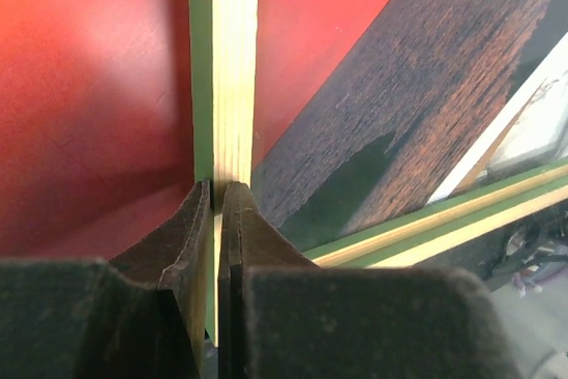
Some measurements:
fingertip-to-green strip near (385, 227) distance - 14 centimeters
